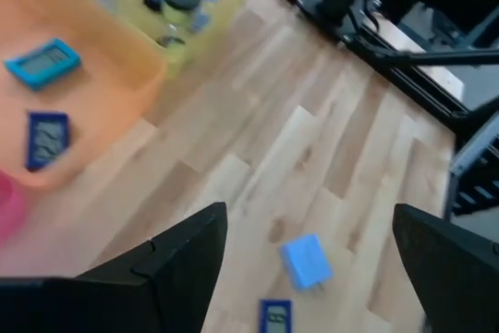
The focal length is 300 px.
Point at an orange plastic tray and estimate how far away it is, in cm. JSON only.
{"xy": [104, 93], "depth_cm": 36.1}
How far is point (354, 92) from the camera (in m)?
0.551
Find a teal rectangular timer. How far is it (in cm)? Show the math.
Location: (44, 65)
Edges: (37, 48), (51, 82)
Size in pixels = √((51 - 37)² + (82 - 48)²) = 37 px
Actual size ≈ 4.1 cm
Distance from the camera = focal length · actual size / size in pixels = 300 · 4.1 / 37 = 33.2 cm
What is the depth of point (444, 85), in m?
0.687
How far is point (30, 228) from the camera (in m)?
0.283
